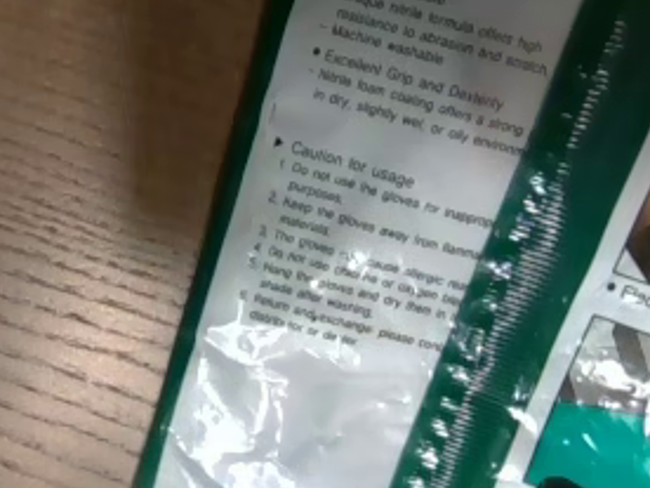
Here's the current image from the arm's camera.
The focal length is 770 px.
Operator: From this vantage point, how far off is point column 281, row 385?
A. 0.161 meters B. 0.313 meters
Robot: A
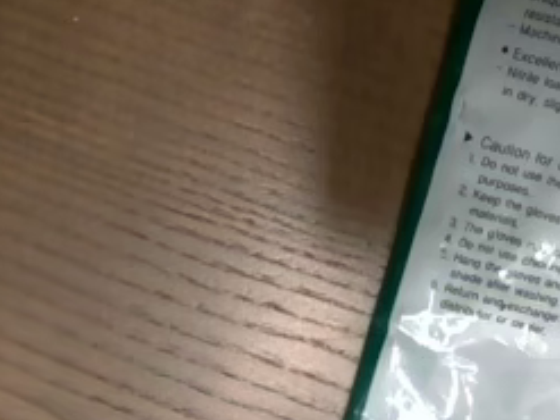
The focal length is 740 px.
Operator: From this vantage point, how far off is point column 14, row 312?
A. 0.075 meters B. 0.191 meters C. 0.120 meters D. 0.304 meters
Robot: B
